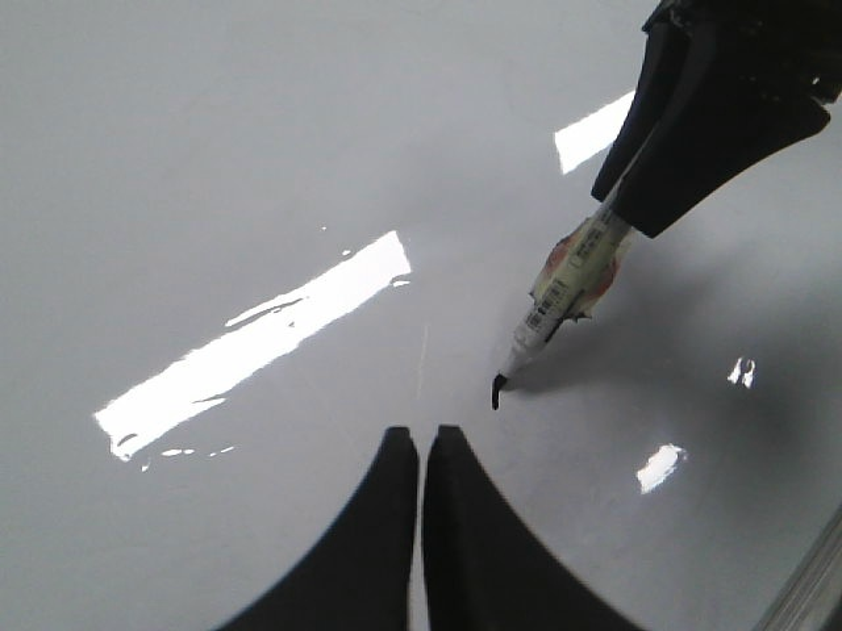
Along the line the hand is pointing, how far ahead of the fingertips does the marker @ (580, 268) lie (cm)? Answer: 13.3 centimeters from the fingertips.
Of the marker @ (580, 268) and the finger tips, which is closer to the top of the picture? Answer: The marker @ (580, 268) is nearer the top of the picture than the finger tips.
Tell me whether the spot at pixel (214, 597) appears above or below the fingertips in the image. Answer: The spot at pixel (214, 597) appears below the fingertips in the image.
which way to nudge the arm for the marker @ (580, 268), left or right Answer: Right, as far as I can tell.
